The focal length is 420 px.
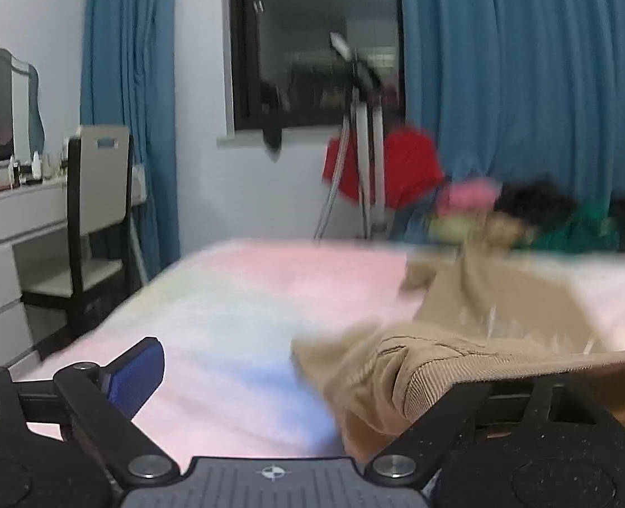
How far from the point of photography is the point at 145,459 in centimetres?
6.0

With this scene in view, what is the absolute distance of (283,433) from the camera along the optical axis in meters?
0.299

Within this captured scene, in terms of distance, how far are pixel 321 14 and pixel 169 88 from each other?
79.3cm

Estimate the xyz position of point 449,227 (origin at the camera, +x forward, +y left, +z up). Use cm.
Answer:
(140.5, -48.2, 9.0)

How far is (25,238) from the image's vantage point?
3.394 ft

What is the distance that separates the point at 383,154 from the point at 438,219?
0.316 m

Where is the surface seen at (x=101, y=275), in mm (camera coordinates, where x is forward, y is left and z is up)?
(1391, 774, -84)

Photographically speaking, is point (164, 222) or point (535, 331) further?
point (164, 222)

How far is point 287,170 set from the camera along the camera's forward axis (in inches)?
70.93

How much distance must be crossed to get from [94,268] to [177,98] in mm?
896

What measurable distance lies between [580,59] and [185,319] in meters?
1.821

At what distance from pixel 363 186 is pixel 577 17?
1321 mm

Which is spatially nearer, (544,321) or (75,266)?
(544,321)

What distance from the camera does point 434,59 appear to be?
148.9cm

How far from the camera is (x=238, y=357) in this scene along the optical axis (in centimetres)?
40.8

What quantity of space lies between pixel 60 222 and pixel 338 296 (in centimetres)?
108.0

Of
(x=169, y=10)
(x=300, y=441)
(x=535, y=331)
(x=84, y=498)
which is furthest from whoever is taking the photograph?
(x=169, y=10)

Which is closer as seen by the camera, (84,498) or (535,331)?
(84,498)

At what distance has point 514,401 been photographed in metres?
0.083

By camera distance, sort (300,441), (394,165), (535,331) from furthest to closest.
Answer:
(394,165) → (535,331) → (300,441)

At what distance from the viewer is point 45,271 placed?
1.348 meters

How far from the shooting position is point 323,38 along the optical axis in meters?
1.732

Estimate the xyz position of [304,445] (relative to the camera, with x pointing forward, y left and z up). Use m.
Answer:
(0.285, 0.003, -0.141)
